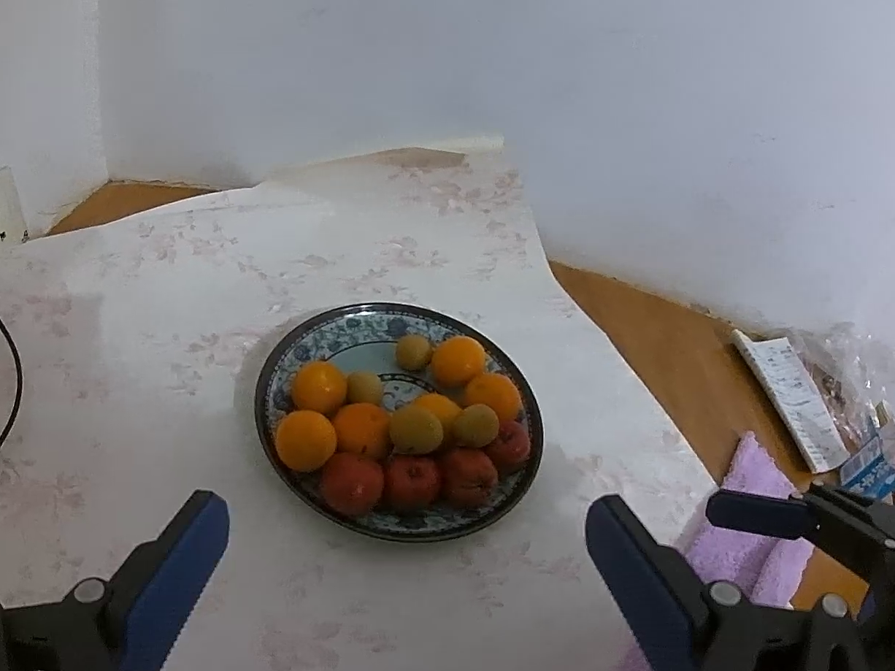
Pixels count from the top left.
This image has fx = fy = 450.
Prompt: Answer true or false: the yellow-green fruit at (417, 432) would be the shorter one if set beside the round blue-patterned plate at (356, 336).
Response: True

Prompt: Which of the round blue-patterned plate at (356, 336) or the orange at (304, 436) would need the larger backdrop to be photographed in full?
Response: The round blue-patterned plate

